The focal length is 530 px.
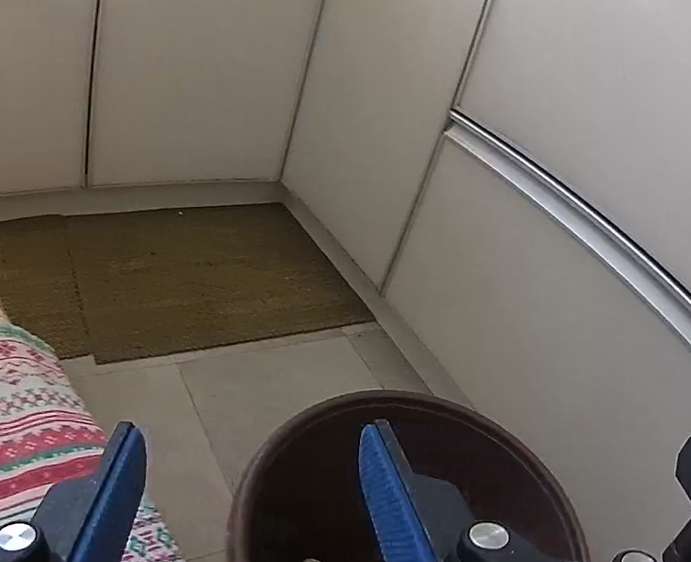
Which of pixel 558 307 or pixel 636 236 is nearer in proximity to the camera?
pixel 636 236

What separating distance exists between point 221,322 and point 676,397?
2.127 feet

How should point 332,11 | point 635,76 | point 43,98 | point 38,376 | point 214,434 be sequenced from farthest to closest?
point 332,11 → point 43,98 → point 214,434 → point 635,76 → point 38,376

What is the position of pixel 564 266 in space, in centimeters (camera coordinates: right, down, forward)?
(24.9, -1.8, 56.0)

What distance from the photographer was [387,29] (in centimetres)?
75.1

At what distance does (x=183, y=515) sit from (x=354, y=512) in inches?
8.57

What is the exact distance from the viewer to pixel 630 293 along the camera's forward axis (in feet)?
1.61

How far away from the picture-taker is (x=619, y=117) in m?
0.48

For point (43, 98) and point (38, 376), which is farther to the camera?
point (43, 98)

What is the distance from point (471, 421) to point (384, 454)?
1.025ft

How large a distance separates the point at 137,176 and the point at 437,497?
3.079 ft

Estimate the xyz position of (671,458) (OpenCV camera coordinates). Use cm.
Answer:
(34.8, 17.4, 44.9)

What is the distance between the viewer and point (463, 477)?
412 millimetres

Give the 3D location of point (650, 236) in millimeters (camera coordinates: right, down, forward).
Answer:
(311, -47, 468)

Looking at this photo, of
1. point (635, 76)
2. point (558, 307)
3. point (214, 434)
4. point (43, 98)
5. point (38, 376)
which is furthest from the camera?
point (43, 98)

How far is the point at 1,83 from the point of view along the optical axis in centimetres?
65.7

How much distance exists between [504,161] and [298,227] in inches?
22.77

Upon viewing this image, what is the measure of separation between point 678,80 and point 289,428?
0.47 m

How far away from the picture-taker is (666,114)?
0.43m

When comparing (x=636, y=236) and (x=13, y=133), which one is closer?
(x=636, y=236)

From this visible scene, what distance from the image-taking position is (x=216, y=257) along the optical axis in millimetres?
941

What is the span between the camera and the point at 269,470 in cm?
31.2

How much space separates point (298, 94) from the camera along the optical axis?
3.197ft
